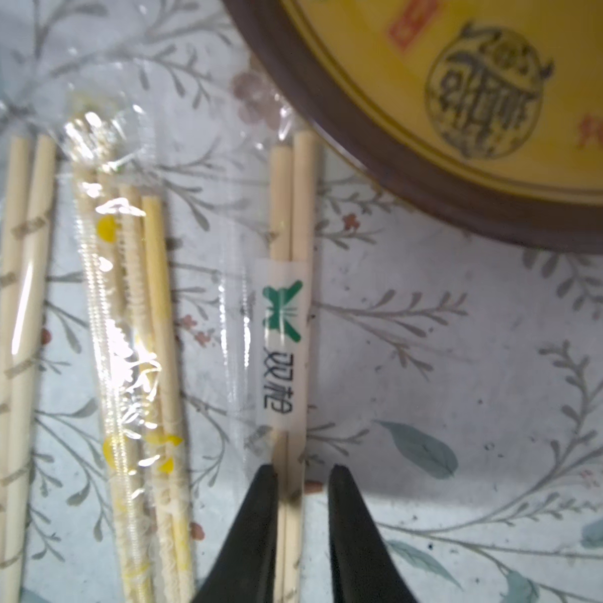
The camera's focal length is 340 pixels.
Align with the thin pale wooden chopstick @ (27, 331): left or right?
The thin pale wooden chopstick @ (27, 331) is positioned to the gripper's left.

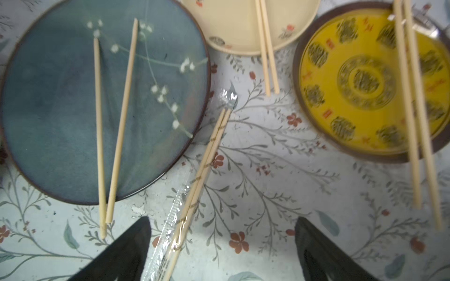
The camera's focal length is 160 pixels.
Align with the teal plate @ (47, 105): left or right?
The teal plate @ (47, 105) is positioned to the gripper's left.

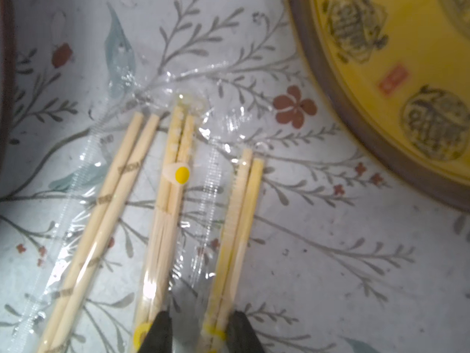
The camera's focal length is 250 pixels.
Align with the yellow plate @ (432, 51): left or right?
The yellow plate @ (432, 51) is positioned to the gripper's right.

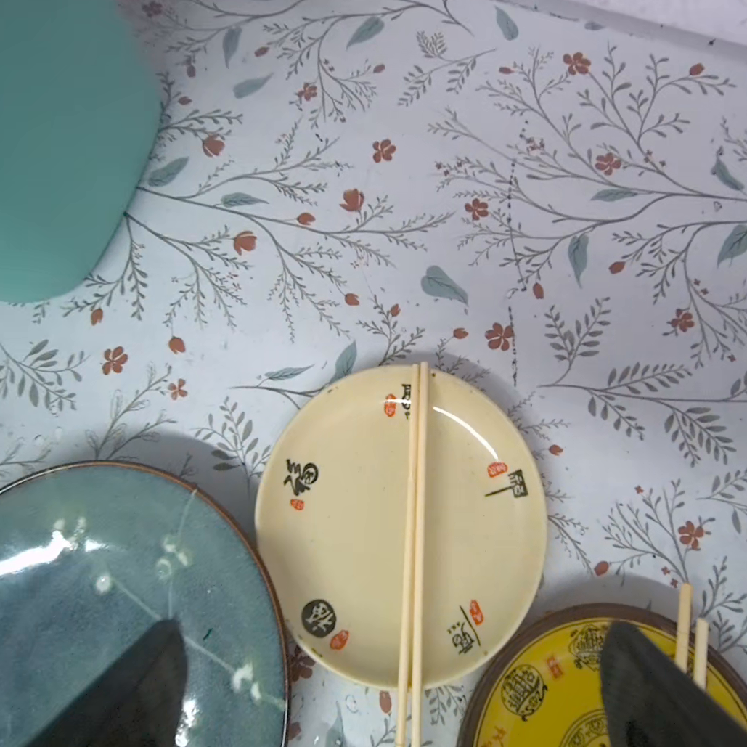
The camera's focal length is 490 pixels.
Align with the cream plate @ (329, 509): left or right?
The cream plate @ (329, 509) is positioned to the gripper's left.

